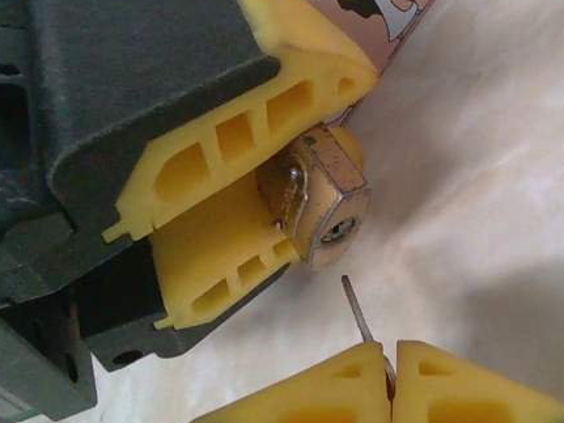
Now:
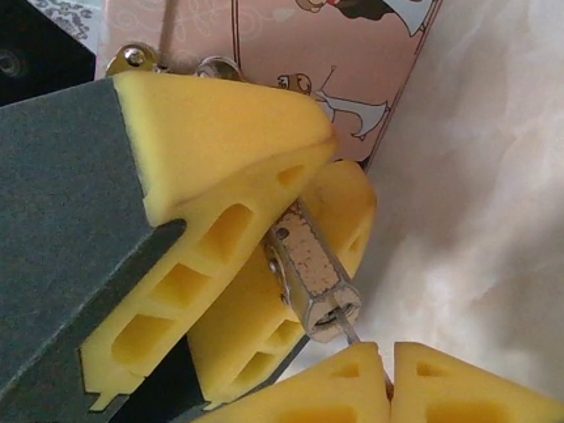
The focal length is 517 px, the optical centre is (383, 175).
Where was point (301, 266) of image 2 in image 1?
moved
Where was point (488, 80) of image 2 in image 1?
[456, 40]
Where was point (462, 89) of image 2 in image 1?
[429, 52]
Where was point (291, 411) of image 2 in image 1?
on the gripper
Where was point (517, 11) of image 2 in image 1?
out of view
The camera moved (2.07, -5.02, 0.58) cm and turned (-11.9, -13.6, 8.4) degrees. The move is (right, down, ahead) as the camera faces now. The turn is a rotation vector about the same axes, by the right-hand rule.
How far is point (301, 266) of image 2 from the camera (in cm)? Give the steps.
Match in image 1: it moved, so can't triangulate
Depth by eye ≈ 10.2 cm
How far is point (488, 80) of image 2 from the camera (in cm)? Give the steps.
Match in image 1: (456, 40)
Lens distortion: small
With the camera's turn undone = (456, 40) rotated by (11.9, 13.6, -8.4) degrees = (567, -117)
Parallax in y = -117 - 80 = -197 px
Pixels from centre = -117 - 175 = -292 px
Depth = (focal length × move down - pixels from centre × move ahead) / parallax = (517 × (-5.02) - (-292) × 0.58) / (-197) = (-2595.34 - (-169.36)) / (-197) = -2425.98 / (-197) = 12.3 cm
